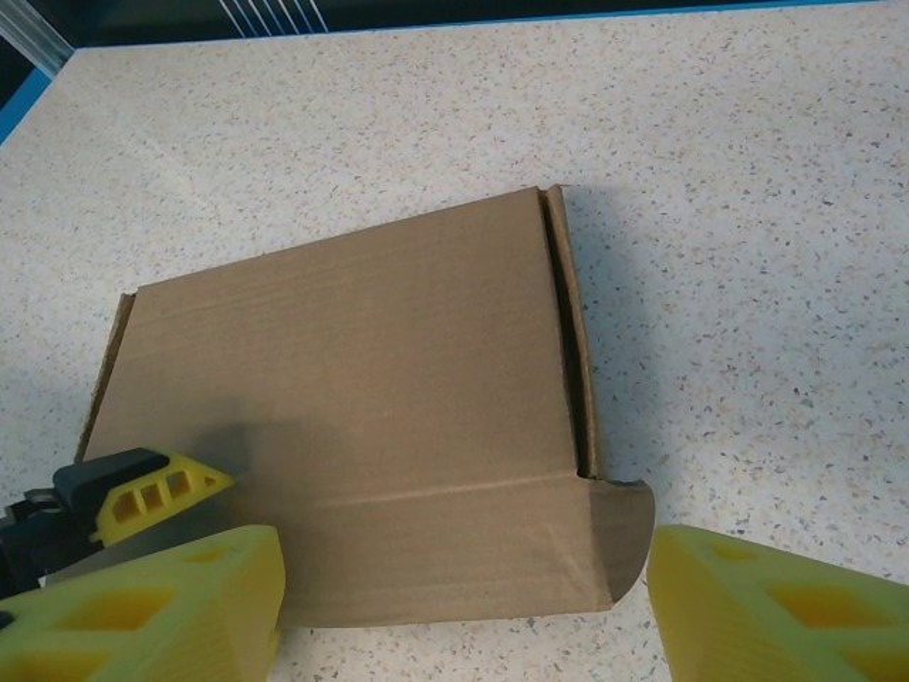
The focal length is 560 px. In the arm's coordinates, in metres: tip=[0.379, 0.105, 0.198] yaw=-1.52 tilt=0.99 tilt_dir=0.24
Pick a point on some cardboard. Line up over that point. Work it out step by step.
Cardboard: pixel (387, 377)
Spot straight below the gripper: (566, 605)
Error right in the image: about -0.074 m
Error up in the image: about 0.101 m
Image right, in the arm's axes = (cos(yaw), sin(yaw)) = (cos(-1.52), sin(-1.52)) = (0.051, -0.999)
Image up, in the arm's axes = (-sin(yaw), cos(yaw)) = (0.999, 0.051)
Move = error right * image right + error up * image up = -0.074 * (0.051, -0.999) + 0.101 * (0.999, 0.051) = (0.097, 0.079) m
Goal = tip + move = (0.379, 0.105) + (0.097, 0.079) = (0.476, 0.184) m
Distance to move = sqrt(0.097^2 + 0.079^2) = 0.125 m
Lined up already (within 0.02 m)? 0.125 >= 0.02, so no
